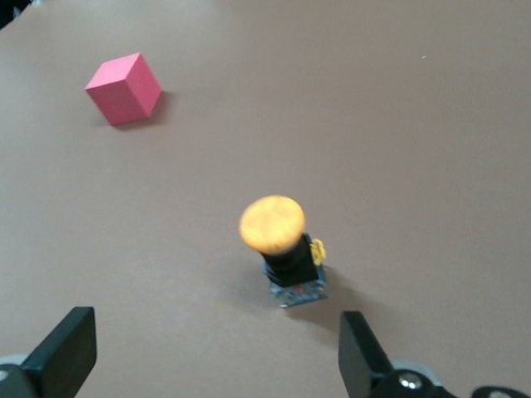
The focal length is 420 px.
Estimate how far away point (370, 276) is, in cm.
27.3
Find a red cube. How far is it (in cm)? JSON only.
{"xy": [125, 91], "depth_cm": 49.0}
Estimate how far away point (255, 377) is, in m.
0.254
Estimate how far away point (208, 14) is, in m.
0.681
